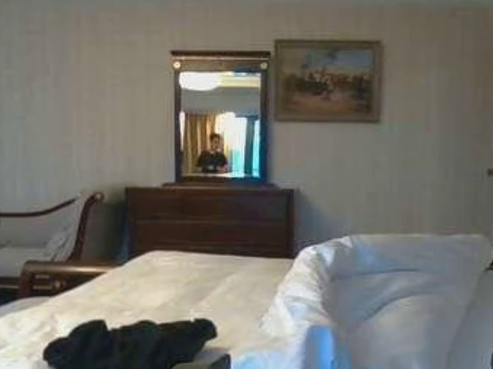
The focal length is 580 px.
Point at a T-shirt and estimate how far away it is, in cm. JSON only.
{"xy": [130, 347], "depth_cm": 106.0}
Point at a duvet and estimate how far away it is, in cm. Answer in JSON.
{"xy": [371, 314], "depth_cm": 117.0}
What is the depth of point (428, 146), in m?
4.371
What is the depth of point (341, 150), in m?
4.375
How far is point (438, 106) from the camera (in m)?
4.340
